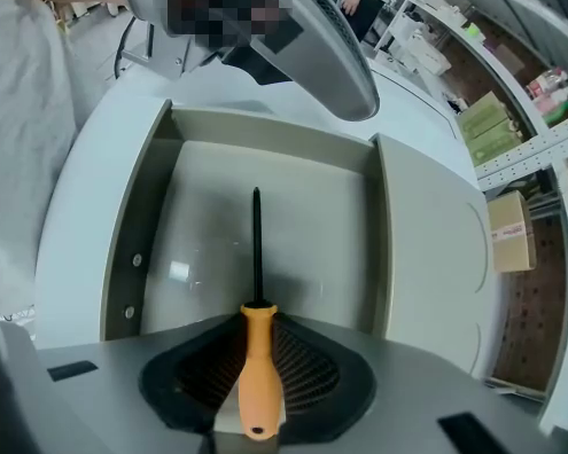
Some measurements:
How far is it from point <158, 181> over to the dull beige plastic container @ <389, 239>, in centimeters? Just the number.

14.4

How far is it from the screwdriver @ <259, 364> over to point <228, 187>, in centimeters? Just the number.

12.3

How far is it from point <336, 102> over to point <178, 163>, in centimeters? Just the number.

11.4

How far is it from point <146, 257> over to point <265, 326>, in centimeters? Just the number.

8.9

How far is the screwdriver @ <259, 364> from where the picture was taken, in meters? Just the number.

0.096

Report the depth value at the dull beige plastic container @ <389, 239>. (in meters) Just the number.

0.091

